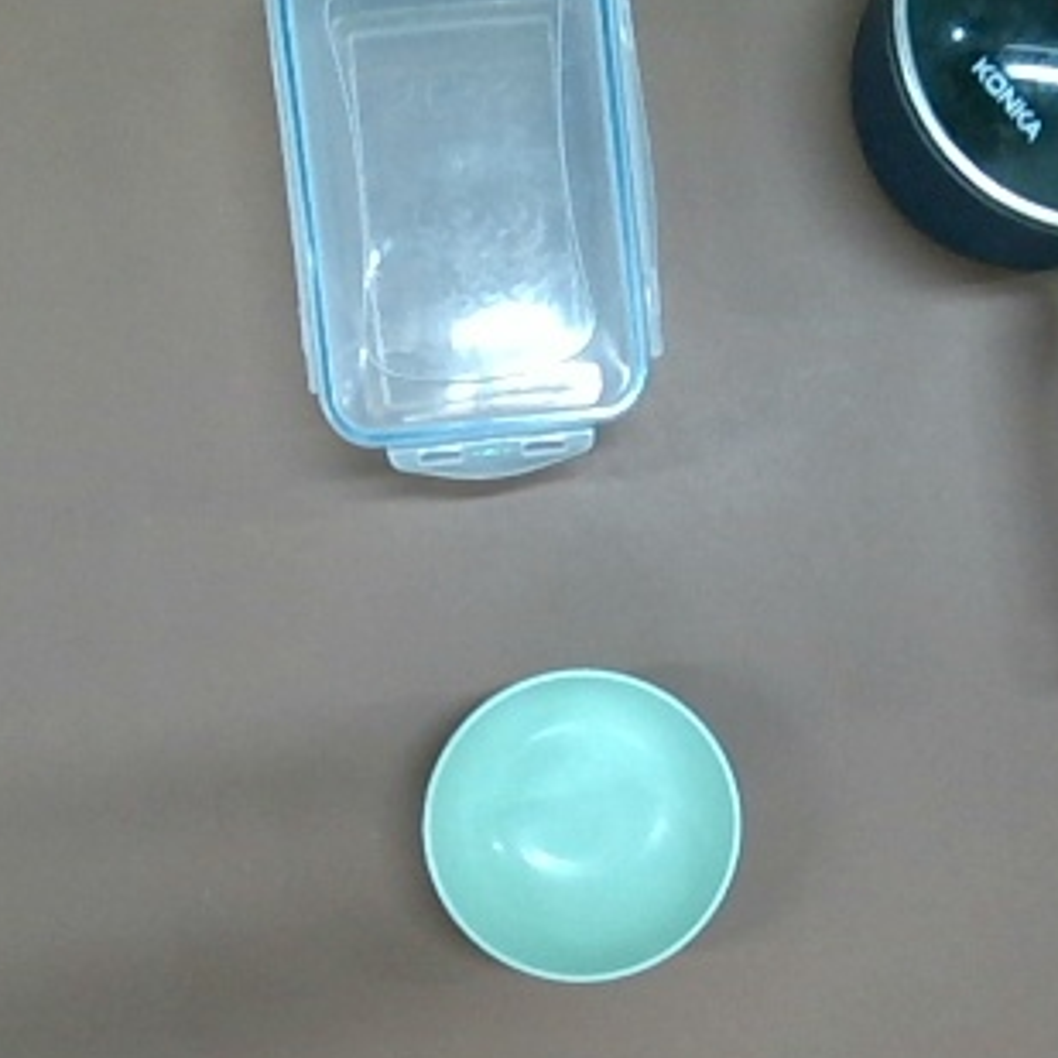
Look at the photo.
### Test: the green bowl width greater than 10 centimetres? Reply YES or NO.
YES

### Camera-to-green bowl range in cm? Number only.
60.6

